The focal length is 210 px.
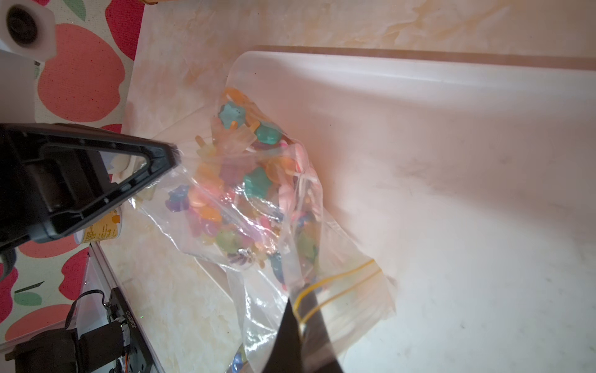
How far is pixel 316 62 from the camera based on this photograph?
0.211m

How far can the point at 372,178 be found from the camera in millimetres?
175

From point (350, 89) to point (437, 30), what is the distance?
2.85 inches

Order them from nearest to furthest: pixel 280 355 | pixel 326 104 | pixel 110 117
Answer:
1. pixel 280 355
2. pixel 326 104
3. pixel 110 117

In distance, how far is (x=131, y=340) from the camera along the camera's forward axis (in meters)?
0.395

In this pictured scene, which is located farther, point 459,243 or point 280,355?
point 459,243

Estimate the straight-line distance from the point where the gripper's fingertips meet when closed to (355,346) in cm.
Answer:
12.6

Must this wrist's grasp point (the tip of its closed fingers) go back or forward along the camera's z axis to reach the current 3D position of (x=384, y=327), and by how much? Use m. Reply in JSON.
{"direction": "forward", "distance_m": 0.071}

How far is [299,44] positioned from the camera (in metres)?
0.228

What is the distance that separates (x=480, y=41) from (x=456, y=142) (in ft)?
0.221

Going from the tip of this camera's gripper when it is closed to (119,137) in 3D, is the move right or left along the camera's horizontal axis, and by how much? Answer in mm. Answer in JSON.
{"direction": "left", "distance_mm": 112}

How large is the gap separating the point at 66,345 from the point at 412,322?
515 mm

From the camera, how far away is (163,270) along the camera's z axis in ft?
1.196

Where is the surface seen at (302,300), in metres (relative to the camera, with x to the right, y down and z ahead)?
(0.001, 0.044, 0.083)

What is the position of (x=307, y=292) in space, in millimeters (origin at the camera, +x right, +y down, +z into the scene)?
(3, 43, 86)

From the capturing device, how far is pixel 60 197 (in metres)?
0.112

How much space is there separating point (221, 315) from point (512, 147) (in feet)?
1.106

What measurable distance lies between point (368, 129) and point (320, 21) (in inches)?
4.86

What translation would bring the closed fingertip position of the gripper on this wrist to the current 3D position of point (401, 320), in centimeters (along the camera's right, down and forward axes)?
(7.8, 4.9, 6.5)

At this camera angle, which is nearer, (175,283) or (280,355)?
(280,355)

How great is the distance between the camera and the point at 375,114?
0.177 metres

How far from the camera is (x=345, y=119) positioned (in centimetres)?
19.0

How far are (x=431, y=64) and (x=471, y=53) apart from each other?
0.024 meters

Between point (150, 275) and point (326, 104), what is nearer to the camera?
point (326, 104)

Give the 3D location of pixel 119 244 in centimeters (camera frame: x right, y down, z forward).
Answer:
(-41.0, 13.6, 47.6)

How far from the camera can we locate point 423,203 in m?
0.155

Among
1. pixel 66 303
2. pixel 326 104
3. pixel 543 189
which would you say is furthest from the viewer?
pixel 66 303
